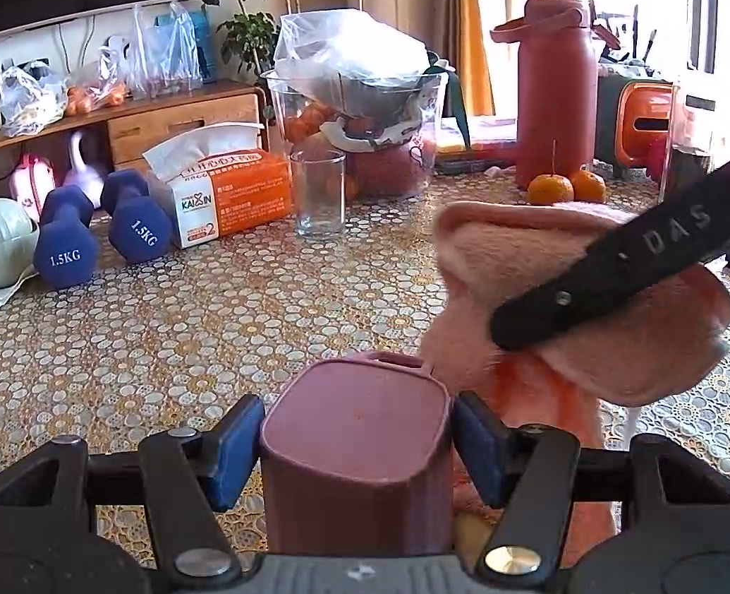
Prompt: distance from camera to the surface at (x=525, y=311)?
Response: About 0.166 meters.

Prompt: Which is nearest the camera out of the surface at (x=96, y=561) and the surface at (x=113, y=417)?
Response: The surface at (x=96, y=561).

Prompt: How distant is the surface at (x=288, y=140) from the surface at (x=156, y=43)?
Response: About 1.309 meters.

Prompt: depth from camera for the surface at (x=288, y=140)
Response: About 0.617 meters.

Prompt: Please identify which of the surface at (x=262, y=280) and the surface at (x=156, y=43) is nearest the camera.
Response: The surface at (x=262, y=280).

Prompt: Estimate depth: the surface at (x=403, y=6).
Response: About 1.620 meters.

